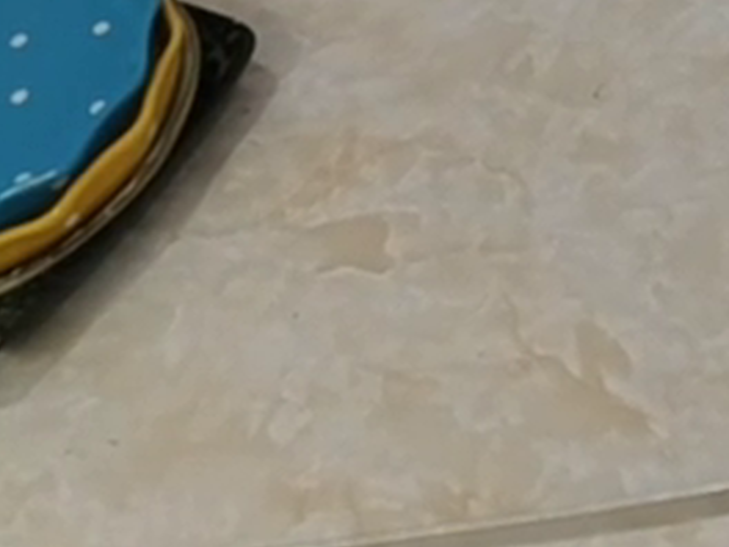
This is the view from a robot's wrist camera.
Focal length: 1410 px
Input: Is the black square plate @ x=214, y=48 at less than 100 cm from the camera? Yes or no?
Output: yes
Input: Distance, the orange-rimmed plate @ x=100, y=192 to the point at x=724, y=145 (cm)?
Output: 23.8
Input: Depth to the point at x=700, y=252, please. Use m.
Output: 0.490
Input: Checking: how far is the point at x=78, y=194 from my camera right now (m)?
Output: 0.529
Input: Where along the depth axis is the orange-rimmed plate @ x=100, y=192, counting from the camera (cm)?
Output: 54.0
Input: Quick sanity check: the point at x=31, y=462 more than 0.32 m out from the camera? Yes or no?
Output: yes
